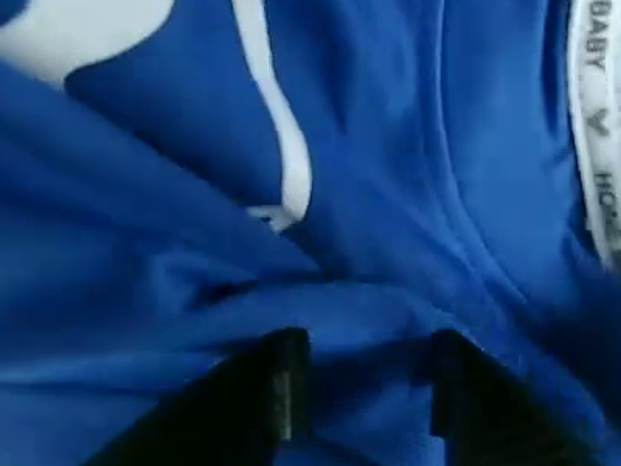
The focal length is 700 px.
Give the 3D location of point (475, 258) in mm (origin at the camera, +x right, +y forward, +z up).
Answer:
(33, 139, -5)

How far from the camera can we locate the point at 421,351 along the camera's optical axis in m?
0.14

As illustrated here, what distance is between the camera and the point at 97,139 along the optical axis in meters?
0.13

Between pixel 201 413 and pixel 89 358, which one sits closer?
pixel 201 413

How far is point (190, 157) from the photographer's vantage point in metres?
0.14

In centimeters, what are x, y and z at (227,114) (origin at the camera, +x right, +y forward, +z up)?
(-1.6, 13.4, 2.2)

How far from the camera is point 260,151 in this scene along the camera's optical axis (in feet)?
0.45

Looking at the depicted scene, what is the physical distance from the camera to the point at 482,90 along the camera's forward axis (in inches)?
5.09

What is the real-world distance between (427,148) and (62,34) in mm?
71

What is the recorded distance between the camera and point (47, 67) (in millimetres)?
133

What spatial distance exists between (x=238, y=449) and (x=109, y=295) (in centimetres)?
5.2

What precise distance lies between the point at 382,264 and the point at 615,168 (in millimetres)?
49

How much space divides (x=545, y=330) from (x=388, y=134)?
0.05 metres

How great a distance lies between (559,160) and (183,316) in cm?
8.0

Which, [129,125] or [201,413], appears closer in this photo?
[201,413]

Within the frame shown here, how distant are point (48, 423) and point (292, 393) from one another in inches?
2.15

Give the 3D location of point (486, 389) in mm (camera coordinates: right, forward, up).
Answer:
(30, 116, -26)

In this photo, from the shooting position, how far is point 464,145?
0.13 metres

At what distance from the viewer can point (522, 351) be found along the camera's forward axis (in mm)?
144

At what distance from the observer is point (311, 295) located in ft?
0.46
